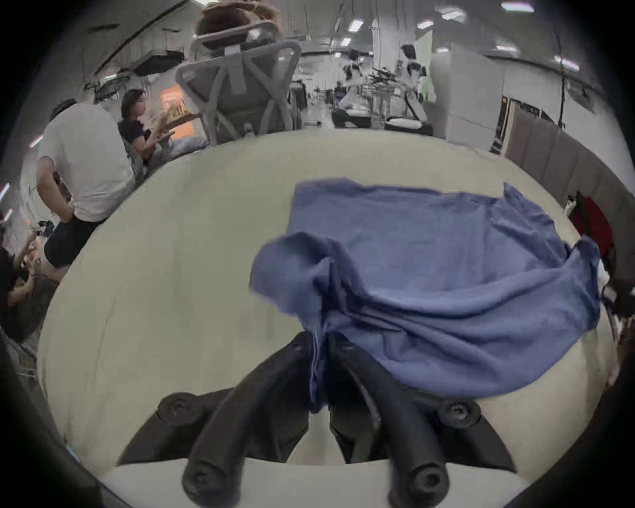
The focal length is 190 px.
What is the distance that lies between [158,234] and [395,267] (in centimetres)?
41.3

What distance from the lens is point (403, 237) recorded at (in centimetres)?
23.0

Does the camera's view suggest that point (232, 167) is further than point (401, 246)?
Yes

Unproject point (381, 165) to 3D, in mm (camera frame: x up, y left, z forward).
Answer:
(215, -154, 407)

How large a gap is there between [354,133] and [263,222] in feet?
2.11

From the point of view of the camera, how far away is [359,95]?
250.1 centimetres

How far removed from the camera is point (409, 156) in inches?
18.34

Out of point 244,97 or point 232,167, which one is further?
point 244,97

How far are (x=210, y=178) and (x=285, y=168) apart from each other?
0.715ft

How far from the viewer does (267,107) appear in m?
0.70

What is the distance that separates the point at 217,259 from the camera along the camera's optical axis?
0.738ft

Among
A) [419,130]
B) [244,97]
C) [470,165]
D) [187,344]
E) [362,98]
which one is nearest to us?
[187,344]

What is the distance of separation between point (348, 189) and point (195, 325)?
281 mm

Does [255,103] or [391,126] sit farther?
[391,126]

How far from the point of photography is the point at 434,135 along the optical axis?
2.34 metres

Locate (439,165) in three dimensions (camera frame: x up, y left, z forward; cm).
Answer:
(25.3, -34.5, 42.5)

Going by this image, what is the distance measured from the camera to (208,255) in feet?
0.76

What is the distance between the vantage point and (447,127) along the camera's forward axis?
76.22 inches

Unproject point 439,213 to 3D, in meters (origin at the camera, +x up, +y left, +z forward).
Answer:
(0.065, -0.194, 0.258)

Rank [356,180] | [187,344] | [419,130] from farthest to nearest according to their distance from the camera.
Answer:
[419,130] → [356,180] → [187,344]

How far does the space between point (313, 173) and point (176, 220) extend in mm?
305

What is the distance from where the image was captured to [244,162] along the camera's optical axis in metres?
0.49

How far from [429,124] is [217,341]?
3.11m
